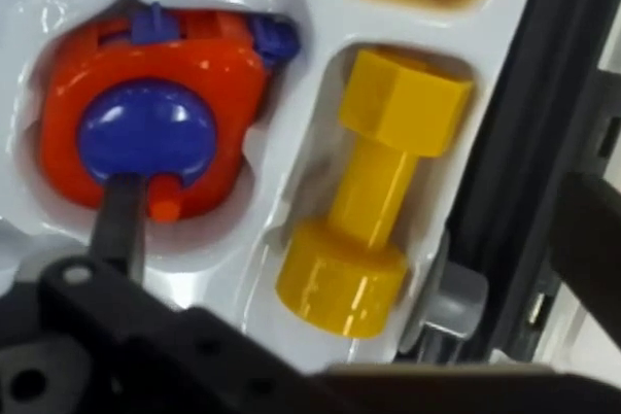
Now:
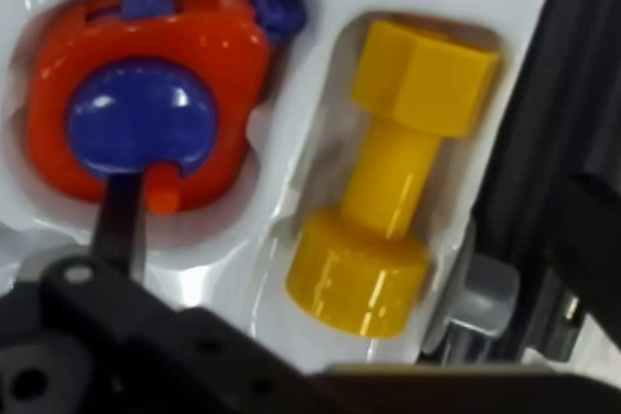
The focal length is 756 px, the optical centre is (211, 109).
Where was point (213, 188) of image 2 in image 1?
[211, 199]
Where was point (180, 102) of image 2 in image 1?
[182, 119]
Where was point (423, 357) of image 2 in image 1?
[400, 357]
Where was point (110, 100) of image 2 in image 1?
[119, 116]
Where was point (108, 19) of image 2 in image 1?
[119, 42]
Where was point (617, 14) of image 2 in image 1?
[578, 49]
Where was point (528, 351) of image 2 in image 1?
[495, 352]
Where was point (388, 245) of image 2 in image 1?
[370, 254]
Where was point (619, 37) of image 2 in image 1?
[579, 70]
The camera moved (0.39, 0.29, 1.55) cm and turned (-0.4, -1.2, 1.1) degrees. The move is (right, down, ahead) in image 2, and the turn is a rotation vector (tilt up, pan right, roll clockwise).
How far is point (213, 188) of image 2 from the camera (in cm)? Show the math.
Same point in image 1: (211, 199)
Lens distortion: small
Without the rotation = (211, 199) rotated by (0.4, 1.2, -1.1) degrees = (229, 194)
Shift in x = 229 - 213 = 16 px
Pixels from centre = 229 - 211 = 18 px
Depth = (focal length · move right - pixels from centre · move ahead) / shift = (756 · 0.39 - 18 · 1.55) / 16 = (294.84 - 27.9) / 16 = 266.94 / 16 = 16.7 cm
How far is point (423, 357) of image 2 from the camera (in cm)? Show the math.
Same point in image 1: (400, 357)
Lens distortion: small
Without the rotation = (400, 357) rotated by (0.4, 1.2, -1.1) degrees = (421, 349)
Shift in y = 349 - 357 = -8 px, too small to triangulate
Depth ≈ 17.6 cm
